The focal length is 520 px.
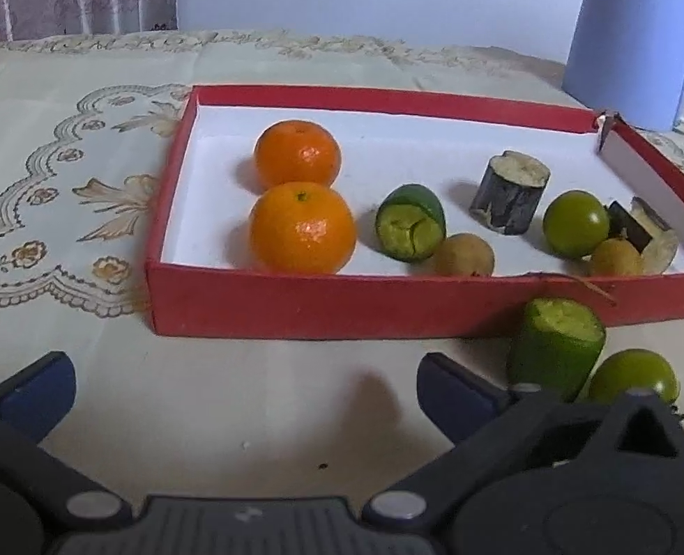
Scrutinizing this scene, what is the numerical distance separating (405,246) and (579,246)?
96 millimetres

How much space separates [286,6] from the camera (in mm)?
1120

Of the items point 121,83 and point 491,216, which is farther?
point 121,83

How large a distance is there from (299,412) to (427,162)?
0.672 ft

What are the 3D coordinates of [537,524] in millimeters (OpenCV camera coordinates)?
(26, 32, 59)

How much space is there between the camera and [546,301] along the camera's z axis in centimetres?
18.2

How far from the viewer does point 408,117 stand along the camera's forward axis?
336mm

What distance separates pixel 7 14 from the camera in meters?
0.71

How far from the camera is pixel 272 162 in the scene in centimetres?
25.0

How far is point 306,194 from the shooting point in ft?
0.66

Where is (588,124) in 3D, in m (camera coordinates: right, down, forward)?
(0.199, -0.113, 0.364)

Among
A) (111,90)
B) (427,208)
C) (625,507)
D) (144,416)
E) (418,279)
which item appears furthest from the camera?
(111,90)

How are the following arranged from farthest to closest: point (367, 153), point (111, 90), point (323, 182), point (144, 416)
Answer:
point (111, 90)
point (367, 153)
point (323, 182)
point (144, 416)

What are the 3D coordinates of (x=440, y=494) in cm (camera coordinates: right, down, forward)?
(1.5, 3.1, 6.9)

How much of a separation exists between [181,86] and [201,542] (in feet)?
1.35

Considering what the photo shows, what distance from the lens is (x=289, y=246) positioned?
19.2 cm

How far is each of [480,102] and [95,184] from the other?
0.848ft

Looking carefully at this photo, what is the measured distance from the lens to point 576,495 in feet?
0.21

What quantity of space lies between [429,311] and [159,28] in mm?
1312

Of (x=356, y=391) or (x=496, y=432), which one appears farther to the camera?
(x=356, y=391)

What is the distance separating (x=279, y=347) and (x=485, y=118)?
0.803ft

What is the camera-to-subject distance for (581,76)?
0.51 meters

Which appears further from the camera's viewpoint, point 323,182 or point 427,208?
point 323,182
